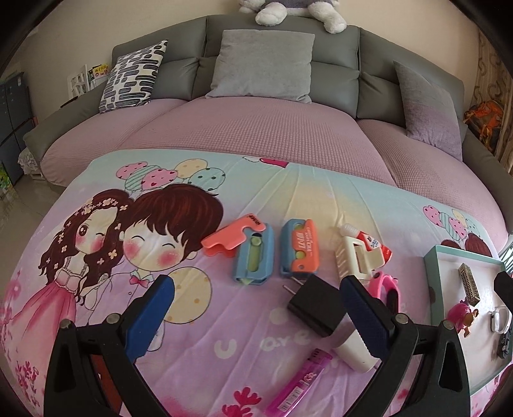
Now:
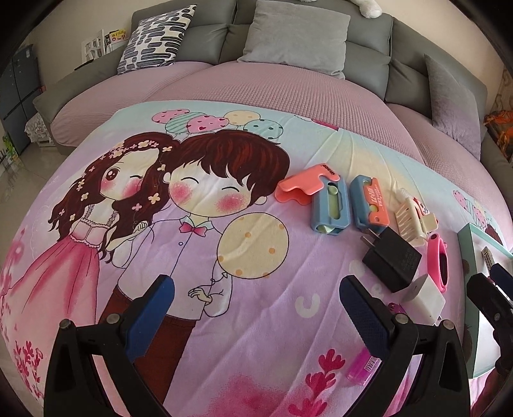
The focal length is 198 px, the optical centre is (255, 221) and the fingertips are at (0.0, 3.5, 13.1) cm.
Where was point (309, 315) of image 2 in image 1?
[225, 357]
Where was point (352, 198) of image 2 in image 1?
[281, 244]
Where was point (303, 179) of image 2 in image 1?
[225, 234]
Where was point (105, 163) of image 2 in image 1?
[78, 219]
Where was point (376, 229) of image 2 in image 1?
[301, 276]
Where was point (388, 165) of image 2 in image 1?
[336, 197]
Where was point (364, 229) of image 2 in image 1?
[289, 277]
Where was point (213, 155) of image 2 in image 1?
[157, 213]
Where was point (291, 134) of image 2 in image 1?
[232, 181]
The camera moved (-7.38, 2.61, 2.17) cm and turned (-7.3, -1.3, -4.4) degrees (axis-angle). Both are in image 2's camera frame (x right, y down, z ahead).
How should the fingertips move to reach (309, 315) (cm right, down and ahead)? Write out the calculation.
Match in image 1: (225, 357)
Lens distortion: too large to triangulate
Estimated depth ≈ 13.7 cm
Right of the camera ≈ 4.2 cm
Down from the camera ≈ 7.3 cm
From the fingertips = (right, down, depth) − fingertips = (4.2, 7.3, 13.7) − (0.0, 3.5, 13.1) = (4.2, 3.8, 0.6) cm
Would the fingertips close on that exact spot? no
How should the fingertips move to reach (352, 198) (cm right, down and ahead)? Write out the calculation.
Match in image 1: (281, 244)
Lens distortion: too large to triangulate
Estimated depth ≈ 19.6 cm
Right of the camera ≈ 10.6 cm
Down from the camera ≈ -2.5 cm
From the fingertips = (right, down, depth) − fingertips = (10.6, -2.5, 19.6) − (0.0, 3.5, 13.1) = (10.6, -6.0, 6.5) cm
Would the fingertips close on that exact spot? no
